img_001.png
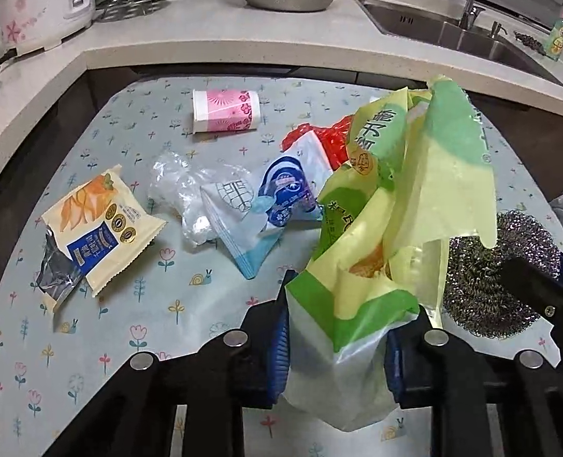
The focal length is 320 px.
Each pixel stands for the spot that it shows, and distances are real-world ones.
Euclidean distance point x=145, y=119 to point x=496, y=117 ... 67cm
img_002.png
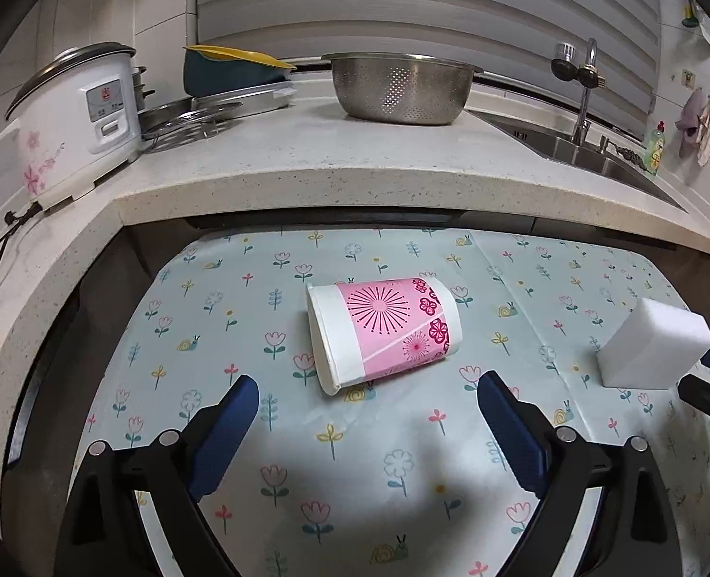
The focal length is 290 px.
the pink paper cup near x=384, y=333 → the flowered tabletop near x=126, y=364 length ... 21cm
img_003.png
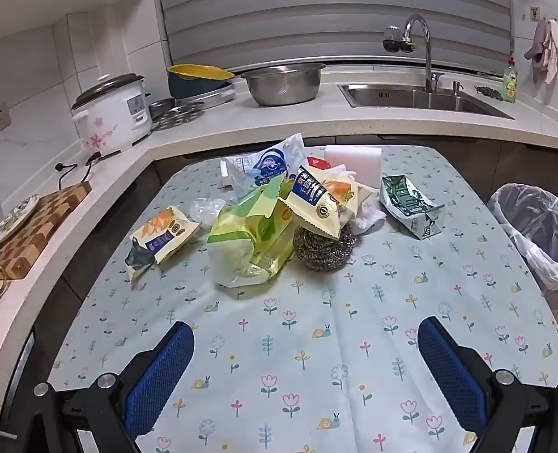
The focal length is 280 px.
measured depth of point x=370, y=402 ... 20cm
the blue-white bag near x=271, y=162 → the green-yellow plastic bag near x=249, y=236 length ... 14cm
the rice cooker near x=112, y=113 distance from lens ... 65cm
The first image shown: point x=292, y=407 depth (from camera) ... 20cm
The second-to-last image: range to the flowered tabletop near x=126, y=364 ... 18cm
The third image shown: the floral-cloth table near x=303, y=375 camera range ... 23cm
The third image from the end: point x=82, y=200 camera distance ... 27cm
